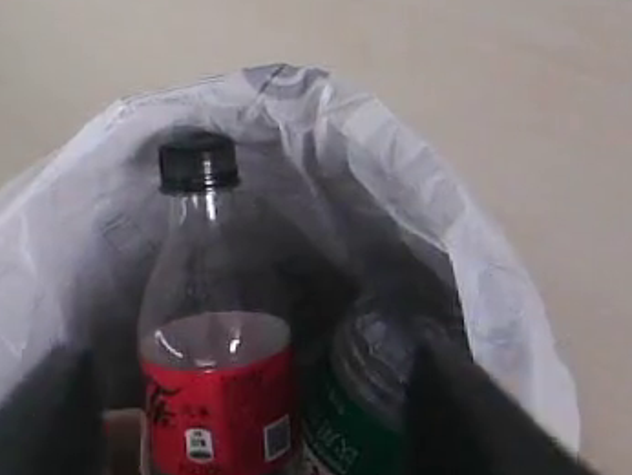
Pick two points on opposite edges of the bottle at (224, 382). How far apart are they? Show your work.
Physical span: about 5.7 cm
Endpoints: (146, 391), (294, 375)
Apparent span = sqrt((294 - 146)^2 + (391 - 375)^2) = 149 px
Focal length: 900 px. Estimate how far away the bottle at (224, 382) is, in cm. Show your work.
Depth = focal length * physical span / apparent span = 900 * 5.7 / 149 = 34.4 cm
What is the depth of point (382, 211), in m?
0.348
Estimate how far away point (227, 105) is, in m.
0.338
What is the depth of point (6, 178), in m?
0.729
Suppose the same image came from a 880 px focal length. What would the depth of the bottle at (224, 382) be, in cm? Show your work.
Depth = focal length * physical span / apparent span = 880 * 5.7 / 149 = 33.7 cm
